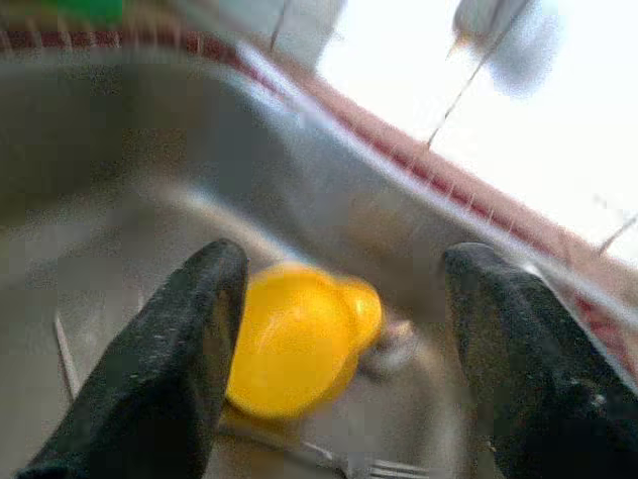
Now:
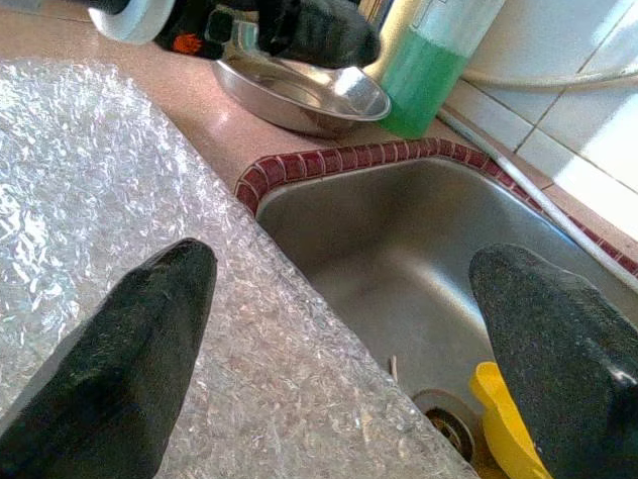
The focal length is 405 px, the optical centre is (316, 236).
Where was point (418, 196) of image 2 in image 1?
[148, 105]
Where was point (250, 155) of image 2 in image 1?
out of view
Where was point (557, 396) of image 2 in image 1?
on the gripper
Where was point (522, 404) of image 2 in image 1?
on the gripper
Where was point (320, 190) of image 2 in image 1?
out of view
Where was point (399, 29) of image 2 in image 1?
out of view
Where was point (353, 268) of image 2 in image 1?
[83, 210]
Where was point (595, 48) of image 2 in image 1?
out of view
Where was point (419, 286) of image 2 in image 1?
[186, 217]
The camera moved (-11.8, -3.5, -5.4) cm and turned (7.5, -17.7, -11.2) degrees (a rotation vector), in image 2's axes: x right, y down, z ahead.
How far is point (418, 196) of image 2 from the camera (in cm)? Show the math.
Same point in image 1: (148, 105)
Lens distortion: small
Without the rotation = (148, 105) rotated by (-7.5, 17.7, 11.2) degrees = (305, 153)
Disparity in x = 305 - 418 = -113 px
Pixels from centre = 305 - 316 = -11 px
Depth = (focal length * move right - pixels from centre * move ahead) / disparity = (405 * (-11.8) - (-11) * (-5.4)) / (-113) = (-4779 - 59.4) / (-113) = -4838.4 / (-113) = 42.8 cm
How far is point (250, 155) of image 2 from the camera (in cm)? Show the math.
Same point in image 1: out of view, so can't triangulate
Depth ≈ 25.8 cm
